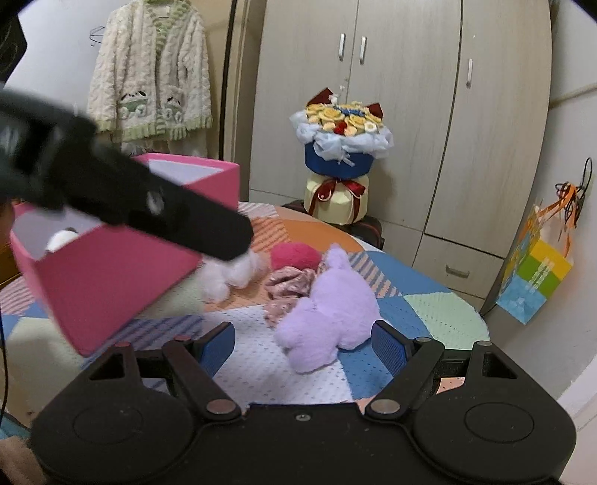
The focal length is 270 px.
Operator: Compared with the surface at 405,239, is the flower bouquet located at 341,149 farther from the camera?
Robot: no
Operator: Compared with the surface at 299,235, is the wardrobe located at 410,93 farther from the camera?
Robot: yes
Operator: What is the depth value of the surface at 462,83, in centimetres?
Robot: 63.2
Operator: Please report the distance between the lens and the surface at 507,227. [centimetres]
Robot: 78.1
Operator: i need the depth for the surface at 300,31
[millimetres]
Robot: 728
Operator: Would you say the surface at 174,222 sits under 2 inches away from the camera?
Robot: no
